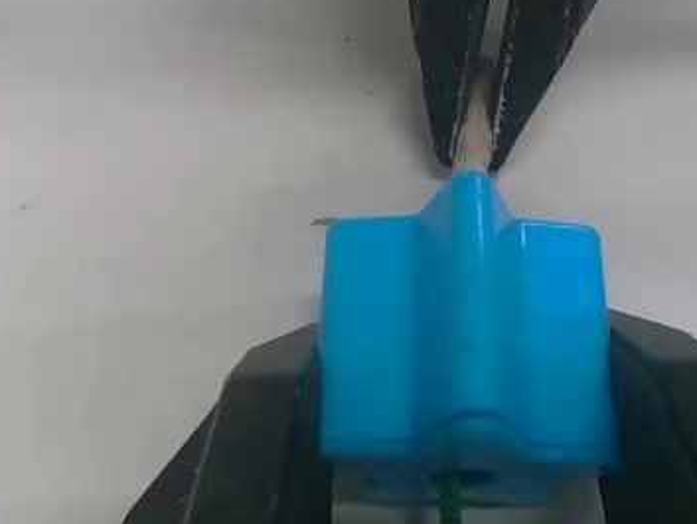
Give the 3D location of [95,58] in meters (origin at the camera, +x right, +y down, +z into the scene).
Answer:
(-0.043, -0.034, 0.134)

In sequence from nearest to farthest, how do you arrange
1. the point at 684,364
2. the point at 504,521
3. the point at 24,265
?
the point at 684,364 < the point at 504,521 < the point at 24,265

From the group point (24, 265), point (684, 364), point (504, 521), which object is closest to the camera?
point (684, 364)

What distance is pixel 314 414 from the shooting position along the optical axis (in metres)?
0.077

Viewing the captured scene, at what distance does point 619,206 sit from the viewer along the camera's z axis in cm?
11.5

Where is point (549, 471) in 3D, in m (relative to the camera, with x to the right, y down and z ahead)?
(0.020, 0.021, 0.077)

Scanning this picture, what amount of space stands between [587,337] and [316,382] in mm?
28

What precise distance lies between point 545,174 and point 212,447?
72 millimetres

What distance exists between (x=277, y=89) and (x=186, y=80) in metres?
0.015

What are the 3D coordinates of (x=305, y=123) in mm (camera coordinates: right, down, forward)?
(-7, -22, 124)

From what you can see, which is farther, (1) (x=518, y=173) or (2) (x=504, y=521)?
(1) (x=518, y=173)

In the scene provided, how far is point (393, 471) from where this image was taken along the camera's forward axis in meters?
0.080

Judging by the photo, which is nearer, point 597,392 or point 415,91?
point 597,392

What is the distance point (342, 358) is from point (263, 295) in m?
0.032

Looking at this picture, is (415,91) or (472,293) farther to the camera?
(415,91)

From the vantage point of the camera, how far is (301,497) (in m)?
0.070

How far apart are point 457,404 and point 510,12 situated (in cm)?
5.9

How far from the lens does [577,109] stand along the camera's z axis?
4.87 inches

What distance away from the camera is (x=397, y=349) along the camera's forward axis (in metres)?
0.081

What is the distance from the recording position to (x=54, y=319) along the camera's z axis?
110 mm

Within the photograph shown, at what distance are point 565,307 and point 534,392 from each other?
0.41 inches

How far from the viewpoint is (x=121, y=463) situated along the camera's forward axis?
99mm

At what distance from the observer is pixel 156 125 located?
0.126 metres
